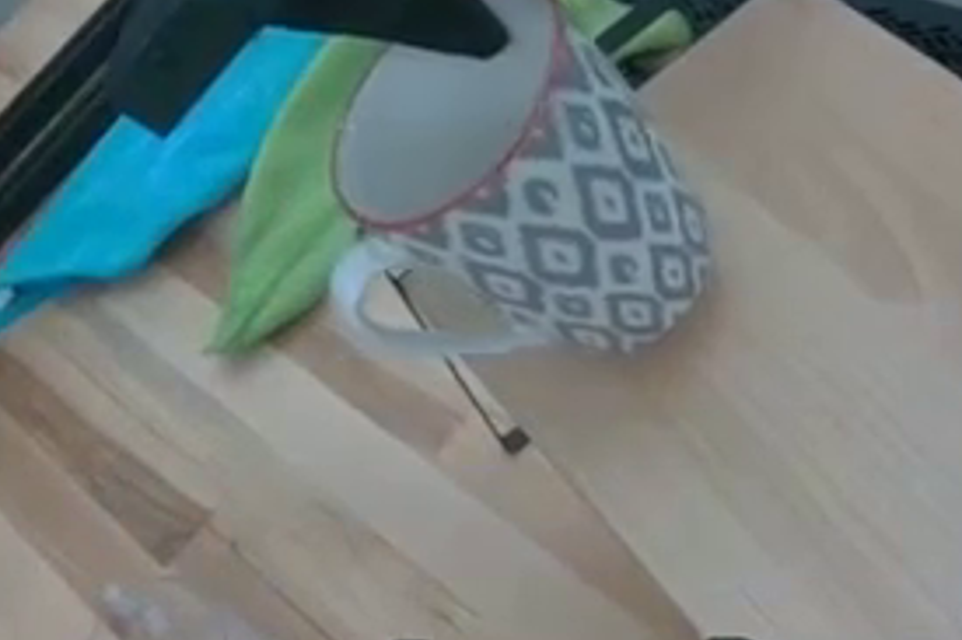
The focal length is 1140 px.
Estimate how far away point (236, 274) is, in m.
0.671
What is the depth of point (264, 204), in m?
0.689
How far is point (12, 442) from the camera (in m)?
0.693
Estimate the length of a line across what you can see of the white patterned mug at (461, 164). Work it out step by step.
Real span ≈ 10.4 cm
Edge pixels: (334, 164), (673, 164)
Span in pixels = 673 - 334 = 339 px
